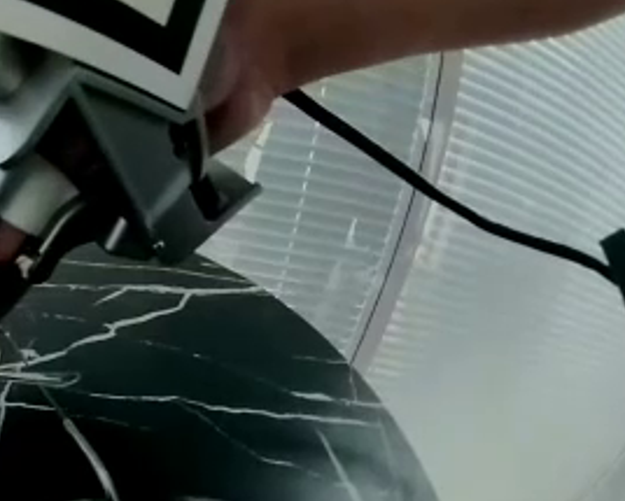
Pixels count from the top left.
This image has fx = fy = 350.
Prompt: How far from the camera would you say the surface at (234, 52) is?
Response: Depth: 0.113 m.

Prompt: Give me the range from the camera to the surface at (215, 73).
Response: It's roughly 0.105 m from the lens.

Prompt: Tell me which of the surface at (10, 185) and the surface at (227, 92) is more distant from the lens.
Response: The surface at (227, 92) lies farther out.

